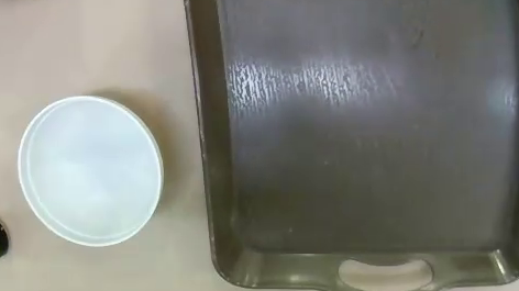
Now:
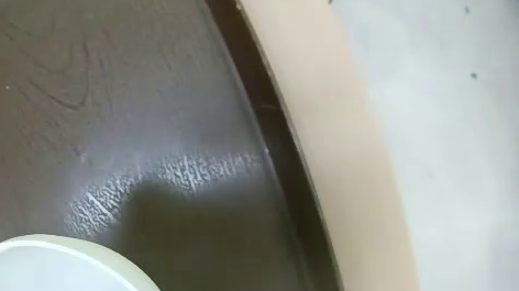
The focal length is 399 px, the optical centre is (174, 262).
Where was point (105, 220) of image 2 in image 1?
[388, 95]
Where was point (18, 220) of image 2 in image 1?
[293, 58]
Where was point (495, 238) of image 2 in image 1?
out of view
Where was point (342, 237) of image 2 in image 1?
out of view
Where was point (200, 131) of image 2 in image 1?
[488, 61]
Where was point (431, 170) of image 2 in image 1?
hidden
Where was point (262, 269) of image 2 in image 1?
[488, 195]
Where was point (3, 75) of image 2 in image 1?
out of view
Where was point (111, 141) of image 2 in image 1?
[419, 29]
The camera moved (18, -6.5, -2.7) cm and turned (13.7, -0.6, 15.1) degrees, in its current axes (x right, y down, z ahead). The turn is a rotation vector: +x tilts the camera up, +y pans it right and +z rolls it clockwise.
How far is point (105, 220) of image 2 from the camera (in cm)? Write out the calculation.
Same point in image 1: (388, 95)
Lens distortion: too large to triangulate
Estimated depth ≈ 29.3 cm
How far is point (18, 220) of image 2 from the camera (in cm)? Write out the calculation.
Same point in image 1: (293, 58)
Lens distortion: too large to triangulate
Estimated depth ≈ 30.3 cm
